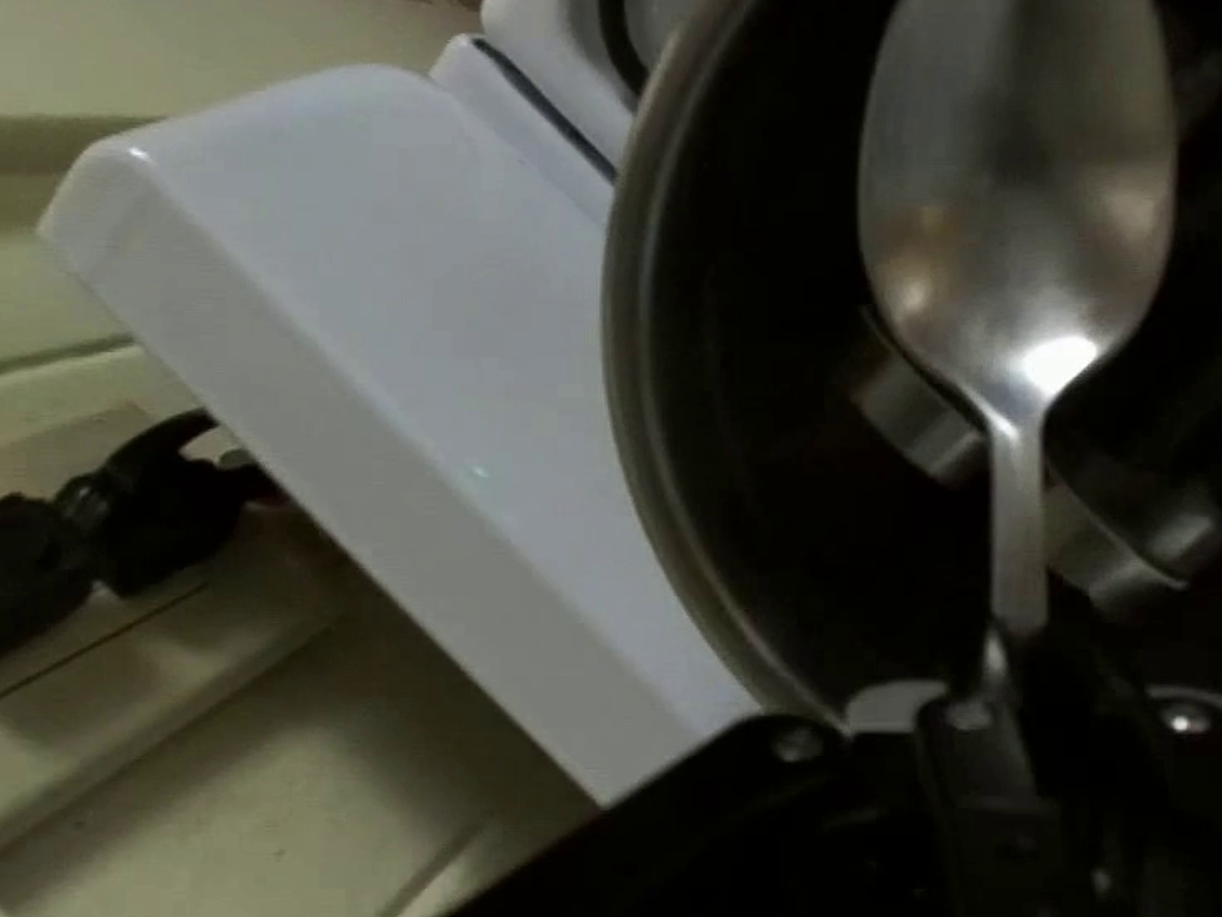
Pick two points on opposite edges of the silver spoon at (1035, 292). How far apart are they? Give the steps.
Physical size ≈ 3.8 cm
Endpoints: (874, 292), (1154, 292)
Size in pixels = 1154 - 874 = 280 px
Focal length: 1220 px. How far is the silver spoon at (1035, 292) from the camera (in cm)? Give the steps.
Distance = focal length × physical size / size in pixels = 1220 × 3.8 / 280 = 16.6 cm
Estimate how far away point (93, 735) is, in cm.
24.6
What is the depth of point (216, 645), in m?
0.28
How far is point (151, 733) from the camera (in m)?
0.26
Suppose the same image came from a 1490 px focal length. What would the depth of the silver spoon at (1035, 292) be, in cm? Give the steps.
Distance = focal length × physical size / size in pixels = 1490 × 3.8 / 280 = 20.2 cm
